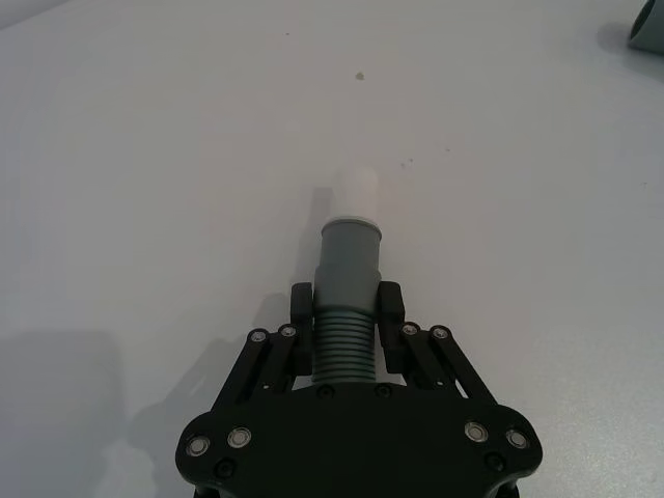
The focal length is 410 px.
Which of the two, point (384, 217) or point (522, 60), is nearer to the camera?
point (384, 217)

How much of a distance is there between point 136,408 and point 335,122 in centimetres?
16.9

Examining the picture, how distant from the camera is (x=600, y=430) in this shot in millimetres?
153

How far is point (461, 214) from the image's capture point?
0.197 m

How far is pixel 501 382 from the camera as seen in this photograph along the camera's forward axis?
161 millimetres

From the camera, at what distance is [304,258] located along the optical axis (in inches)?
7.50

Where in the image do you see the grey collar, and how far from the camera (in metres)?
(351,259), 0.165 metres

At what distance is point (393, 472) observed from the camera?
0.302 feet

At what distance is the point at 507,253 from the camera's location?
0.187 metres

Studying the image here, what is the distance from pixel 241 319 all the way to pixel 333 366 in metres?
0.051

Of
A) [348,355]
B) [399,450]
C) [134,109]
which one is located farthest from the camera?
[134,109]

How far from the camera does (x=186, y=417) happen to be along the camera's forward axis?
0.526 feet

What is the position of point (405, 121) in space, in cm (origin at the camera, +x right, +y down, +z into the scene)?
(4.1, -7.1, 22.5)

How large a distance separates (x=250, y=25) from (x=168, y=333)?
207 millimetres

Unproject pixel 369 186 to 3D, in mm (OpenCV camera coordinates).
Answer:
(17, -29, 184)

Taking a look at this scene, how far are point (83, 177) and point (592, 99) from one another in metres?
0.282

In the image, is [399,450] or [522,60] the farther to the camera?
[522,60]

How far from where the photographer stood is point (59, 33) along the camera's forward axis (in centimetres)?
26.8
